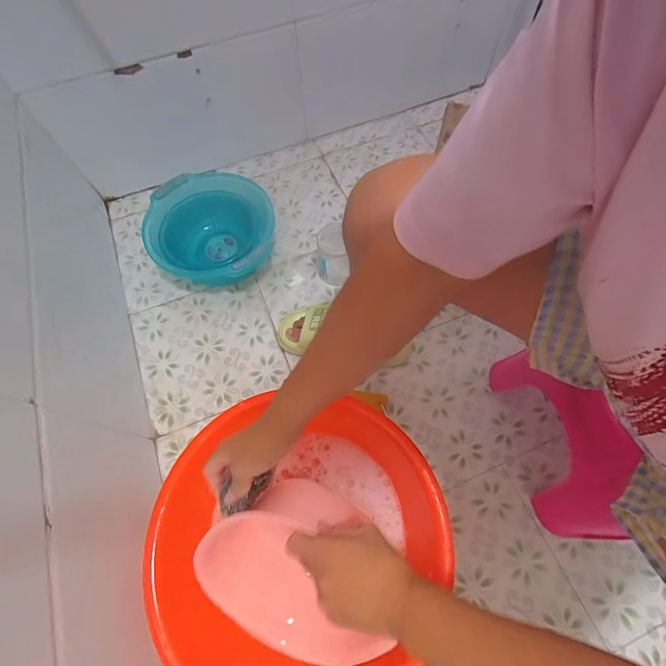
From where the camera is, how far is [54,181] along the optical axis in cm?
90.0

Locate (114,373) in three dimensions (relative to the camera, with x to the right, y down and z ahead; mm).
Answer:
(-469, 87, 782)

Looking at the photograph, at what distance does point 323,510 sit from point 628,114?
41.1cm

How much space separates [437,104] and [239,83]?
1.960ft

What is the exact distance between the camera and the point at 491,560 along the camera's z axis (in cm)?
62.7

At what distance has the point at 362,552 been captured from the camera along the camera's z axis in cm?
32.6

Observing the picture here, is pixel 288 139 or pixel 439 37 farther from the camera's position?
pixel 288 139

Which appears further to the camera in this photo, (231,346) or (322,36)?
(322,36)

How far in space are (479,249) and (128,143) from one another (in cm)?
121.9

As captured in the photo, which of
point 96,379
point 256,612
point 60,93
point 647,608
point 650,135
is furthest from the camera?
point 60,93

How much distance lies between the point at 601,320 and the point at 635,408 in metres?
0.062

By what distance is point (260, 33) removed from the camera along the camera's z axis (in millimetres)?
786

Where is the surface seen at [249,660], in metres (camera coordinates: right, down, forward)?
(-0.098, 0.386, 0.428)

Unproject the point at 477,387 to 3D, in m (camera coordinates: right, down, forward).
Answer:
(0.298, 0.113, 0.751)

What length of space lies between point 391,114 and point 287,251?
59.4 centimetres

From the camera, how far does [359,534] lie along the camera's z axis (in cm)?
34.4

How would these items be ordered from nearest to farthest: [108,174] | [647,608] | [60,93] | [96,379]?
[647,608] < [96,379] < [60,93] < [108,174]

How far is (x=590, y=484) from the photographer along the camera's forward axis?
0.532 m

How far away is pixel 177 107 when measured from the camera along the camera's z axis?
3.212 feet

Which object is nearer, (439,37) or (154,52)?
(154,52)

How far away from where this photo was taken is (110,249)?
93.3 centimetres

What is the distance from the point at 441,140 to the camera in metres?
0.707

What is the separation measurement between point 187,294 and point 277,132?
691mm
